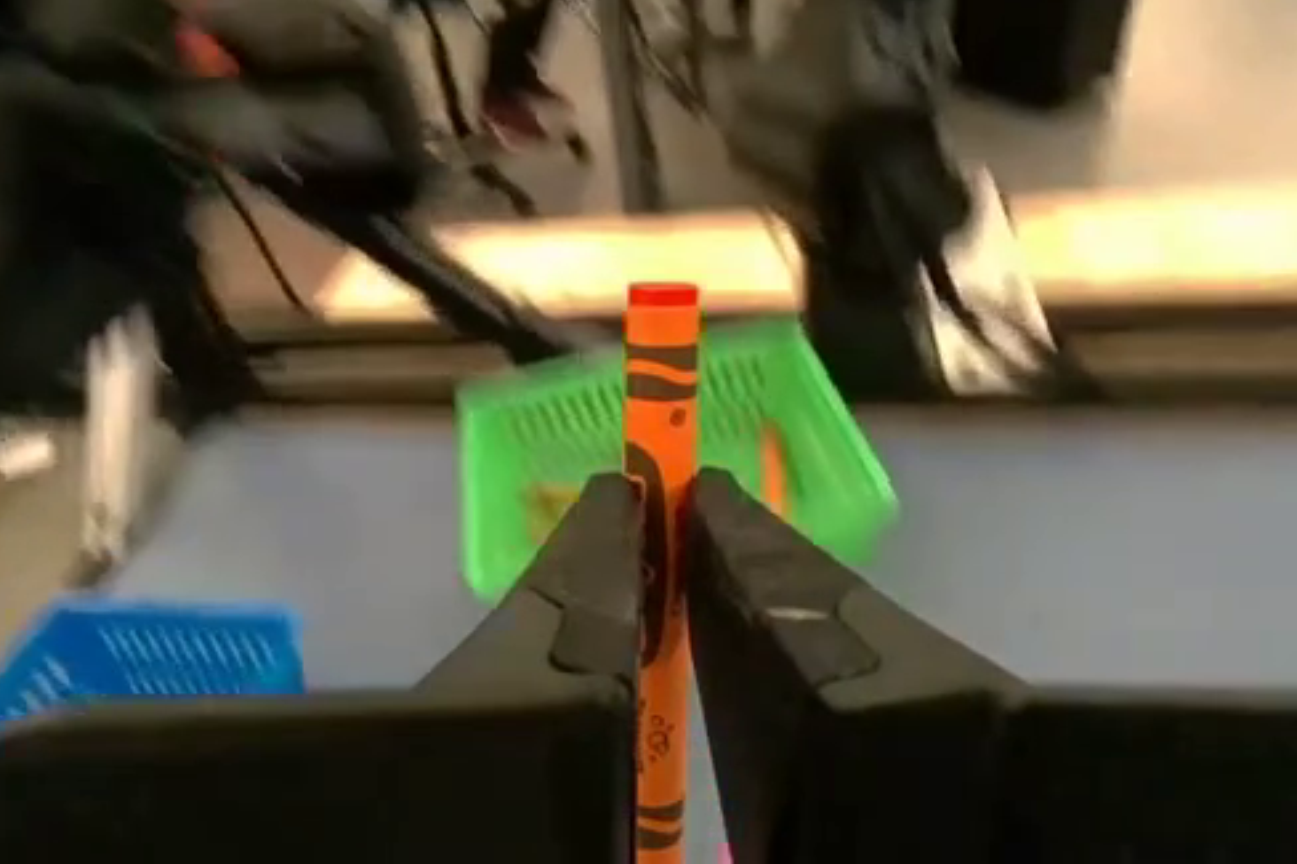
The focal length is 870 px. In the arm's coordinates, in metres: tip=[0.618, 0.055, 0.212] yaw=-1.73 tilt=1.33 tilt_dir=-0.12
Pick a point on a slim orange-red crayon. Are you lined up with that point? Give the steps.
Slim orange-red crayon: pixel (660, 426)
Where the gripper would land if lowered straight down: (661, 529)
Offset right in the image ≈ 0.002 m
Offset up in the image ≈ -0.001 m
Image right, in the arm's axes = (cos(yaw), sin(yaw)) = (cos(-1.73), sin(-1.73)) = (-0.159, -0.987)
Image up, in the arm's axes = (-sin(yaw), cos(yaw)) = (0.987, -0.159)
Move = offset right × image right + offset up × image up = 0.002 × (-0.159, -0.987) + (-0.001) × (0.987, -0.159) = (-0.001, -0.002) m
New position = tip + move = (0.618, 0.055) + (-0.001, -0.002) = (0.617, 0.053) m
Distance to move = √((-0.001)² + (-0.002)²) = 0.002 m
Lined up (within 0.02 m)? 0.002 < 0.02, so yes
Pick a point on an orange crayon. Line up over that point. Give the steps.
Orange crayon: pixel (660, 479)
Where the gripper would land if lowered straight down: (661, 529)
Offset right in the image ≈ 0.001 m
Offset up in the image ≈ -0.004 m
Image right, in the arm's axes = (cos(yaw), sin(yaw)) = (cos(-1.73), sin(-1.73)) = (-0.159, -0.987)
Image up, in the arm's axes = (-sin(yaw), cos(yaw)) = (0.987, -0.159)
Move = offset right × image right + offset up × image up = 0.001 × (-0.159, -0.987) + (-0.004) × (0.987, -0.159) = (-0.004, 0.000) m
New position = tip + move = (0.618, 0.055) + (-0.004, 0.000) = (0.614, 0.055) m
Distance to move = √((-0.004)² + 0.000²) = 0.004 m
Lined up before moving (within 0.02 m)? 0.004 < 0.02, so yes
